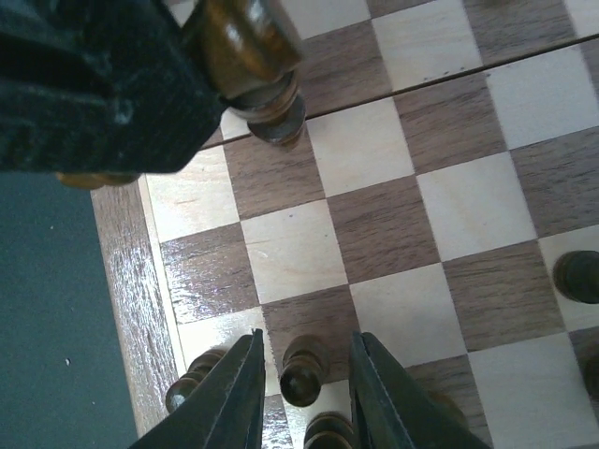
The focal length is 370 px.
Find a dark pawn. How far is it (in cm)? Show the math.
Position in the image: (577, 267)
Edges: (576, 252), (576, 300)
Apparent span = 300 - 252 = 48 px
Actual span ≈ 1.4 cm
Depth = focal length × actual span / apparent span = 370 × 1.4 / 48 = 10.8 cm
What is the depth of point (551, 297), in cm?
11.3
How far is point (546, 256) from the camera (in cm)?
11.4
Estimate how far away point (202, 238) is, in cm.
12.9
